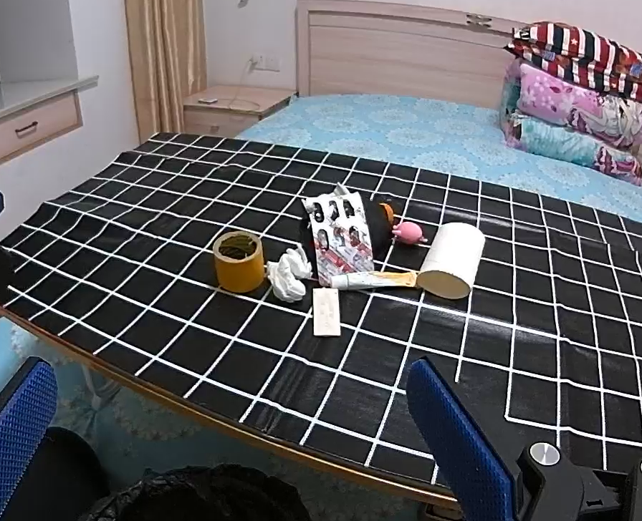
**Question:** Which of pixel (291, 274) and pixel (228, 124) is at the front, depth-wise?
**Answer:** Pixel (291, 274)

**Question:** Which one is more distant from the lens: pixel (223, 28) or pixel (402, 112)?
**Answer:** Pixel (223, 28)

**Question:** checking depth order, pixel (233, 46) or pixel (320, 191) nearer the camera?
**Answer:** Pixel (320, 191)

